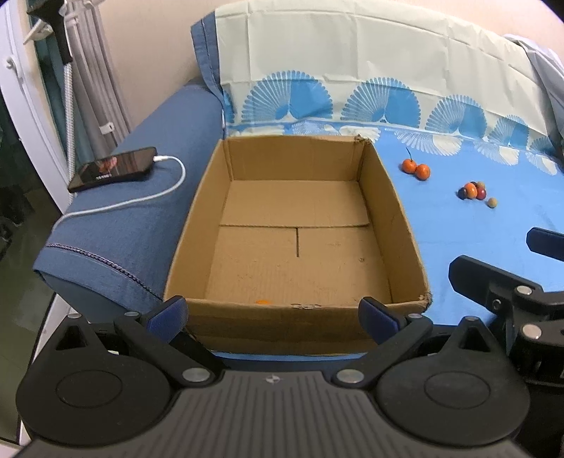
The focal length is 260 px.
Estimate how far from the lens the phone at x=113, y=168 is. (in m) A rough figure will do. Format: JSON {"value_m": 0.35}
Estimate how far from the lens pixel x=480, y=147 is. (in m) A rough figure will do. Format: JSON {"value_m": 0.65}
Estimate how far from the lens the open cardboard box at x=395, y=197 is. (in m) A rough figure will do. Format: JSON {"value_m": 0.34}
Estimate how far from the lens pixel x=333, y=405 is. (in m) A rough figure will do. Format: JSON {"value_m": 0.05}
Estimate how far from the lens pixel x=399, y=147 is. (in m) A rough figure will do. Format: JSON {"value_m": 0.65}
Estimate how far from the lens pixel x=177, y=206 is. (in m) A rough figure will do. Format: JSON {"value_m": 0.39}
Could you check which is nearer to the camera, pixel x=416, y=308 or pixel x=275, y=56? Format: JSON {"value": "pixel x=416, y=308"}
